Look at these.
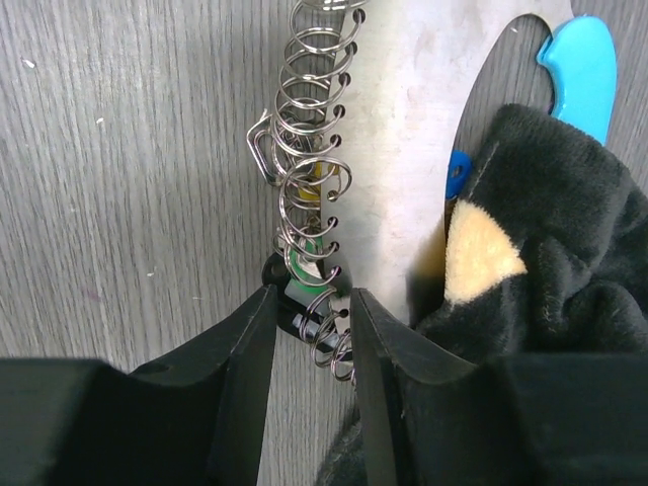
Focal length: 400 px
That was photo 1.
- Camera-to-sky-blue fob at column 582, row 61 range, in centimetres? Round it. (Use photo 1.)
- 15 cm.
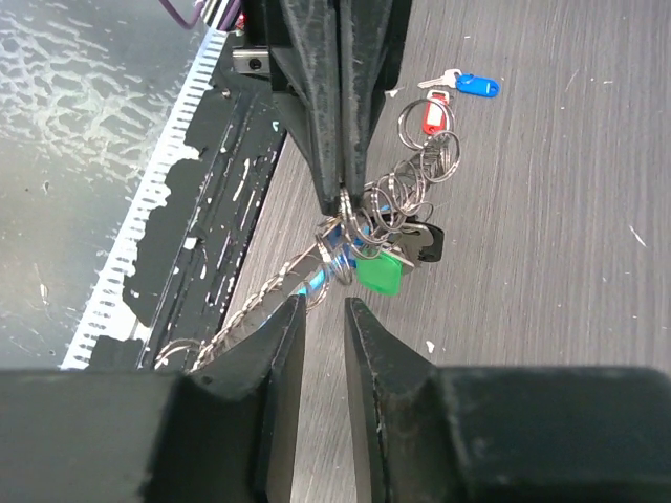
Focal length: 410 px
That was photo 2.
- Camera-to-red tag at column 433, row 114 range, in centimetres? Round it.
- 45 cm.
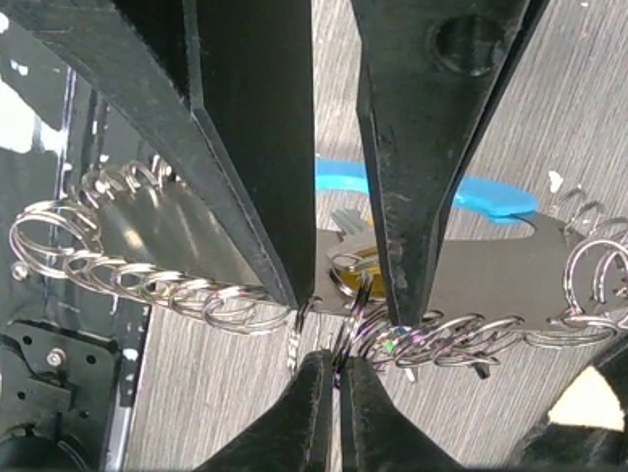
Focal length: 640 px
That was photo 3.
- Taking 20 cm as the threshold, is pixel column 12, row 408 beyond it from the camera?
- Yes.
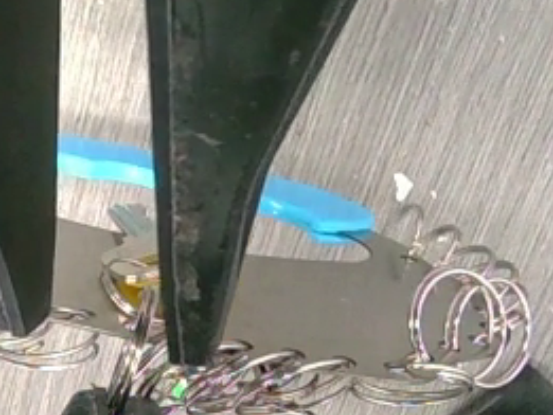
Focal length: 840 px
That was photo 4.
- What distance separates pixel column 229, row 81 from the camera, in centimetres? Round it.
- 8 cm.
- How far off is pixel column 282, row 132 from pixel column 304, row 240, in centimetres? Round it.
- 26 cm.
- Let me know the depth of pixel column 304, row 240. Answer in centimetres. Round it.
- 34 cm.
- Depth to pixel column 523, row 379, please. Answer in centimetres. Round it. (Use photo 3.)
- 35 cm.
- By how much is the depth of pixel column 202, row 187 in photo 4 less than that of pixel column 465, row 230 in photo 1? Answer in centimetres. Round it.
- 7 cm.
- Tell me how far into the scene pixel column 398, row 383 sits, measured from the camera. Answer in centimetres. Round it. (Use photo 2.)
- 7 cm.
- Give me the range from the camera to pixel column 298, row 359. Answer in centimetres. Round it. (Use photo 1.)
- 18 cm.
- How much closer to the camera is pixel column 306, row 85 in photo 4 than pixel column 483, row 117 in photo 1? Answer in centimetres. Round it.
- 7 cm.
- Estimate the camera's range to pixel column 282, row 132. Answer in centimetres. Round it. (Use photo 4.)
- 8 cm.
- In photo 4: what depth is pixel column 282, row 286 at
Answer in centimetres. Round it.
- 17 cm.
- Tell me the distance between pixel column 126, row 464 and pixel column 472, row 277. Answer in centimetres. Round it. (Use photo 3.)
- 33 cm.
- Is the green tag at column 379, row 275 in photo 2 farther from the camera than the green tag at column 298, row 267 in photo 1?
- Yes.
